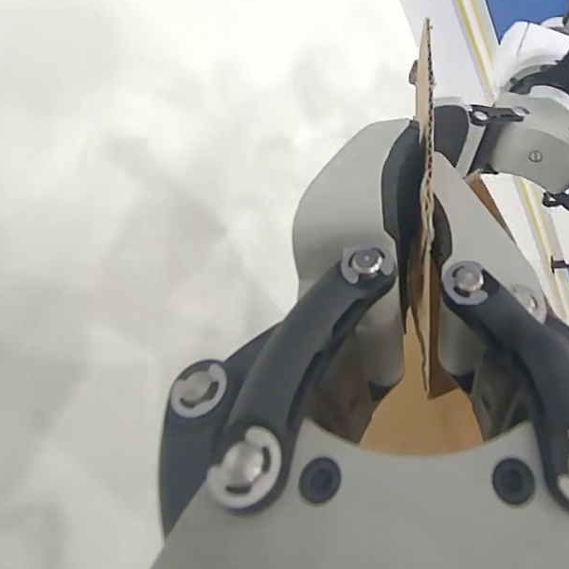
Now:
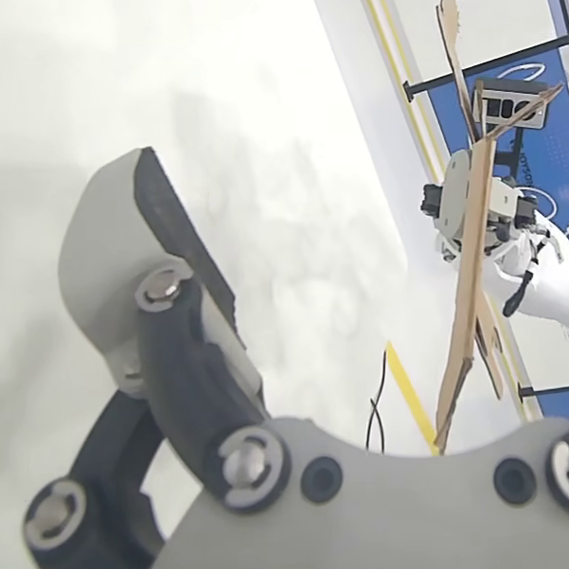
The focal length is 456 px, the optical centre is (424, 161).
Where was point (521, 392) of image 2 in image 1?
[553, 264]
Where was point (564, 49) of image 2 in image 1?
out of view
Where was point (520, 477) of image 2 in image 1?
on the gripper
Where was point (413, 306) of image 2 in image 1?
hidden
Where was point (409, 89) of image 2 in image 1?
out of view
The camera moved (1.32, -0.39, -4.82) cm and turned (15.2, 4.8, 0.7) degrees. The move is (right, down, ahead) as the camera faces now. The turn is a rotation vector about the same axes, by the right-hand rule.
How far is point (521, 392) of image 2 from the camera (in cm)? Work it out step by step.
Same point in image 1: (553, 264)
Lens distortion: small
With the camera's turn undone = (553, 264) rotated by (-15.2, -4.8, -0.7) degrees = (525, 397)
Disparity in y = 397 - 392 = 5 px, too small to triangulate
Estimated depth ≈ 395.3 cm
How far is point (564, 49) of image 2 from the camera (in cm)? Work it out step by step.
Same point in image 1: out of view, so can't triangulate
Estimated depth ≈ 286.2 cm
